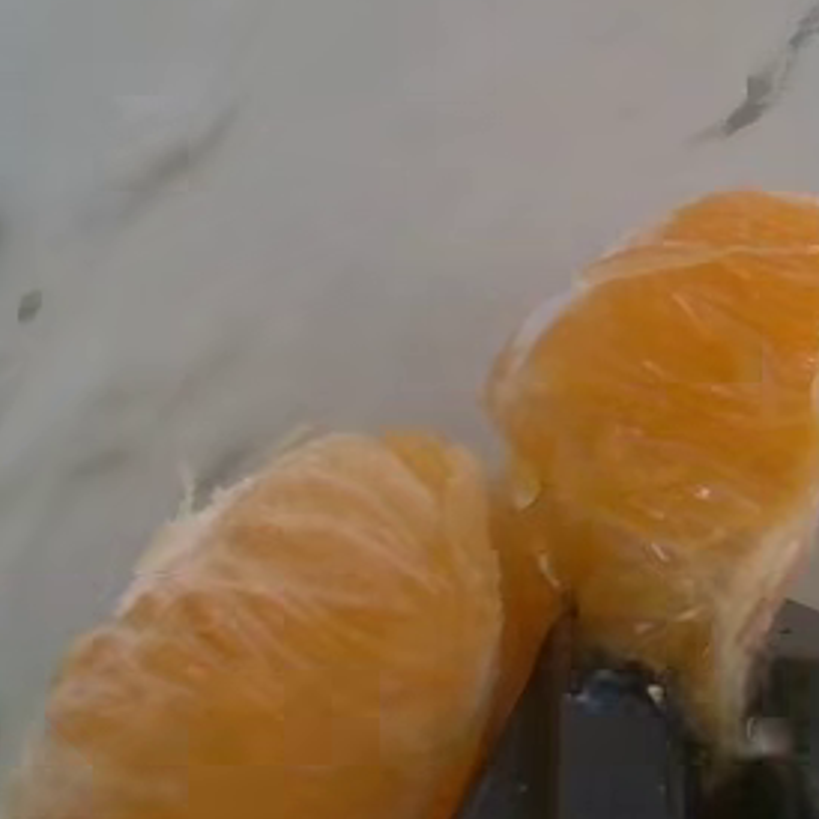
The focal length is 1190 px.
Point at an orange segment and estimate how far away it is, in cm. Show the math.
Pixel: (700, 422)
Edge pixels: (586, 634), (766, 191)
Apparent size = sqrt((766 - 586)^2 + (634 - 191)^2) = 478 px
Real size ≈ 3.5 cm
Depth = focal length * real size / apparent size = 1190 * 3.5 / 478 = 8.7 cm
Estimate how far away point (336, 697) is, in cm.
7.5
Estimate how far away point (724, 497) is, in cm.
7.9
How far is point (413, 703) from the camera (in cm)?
7.6
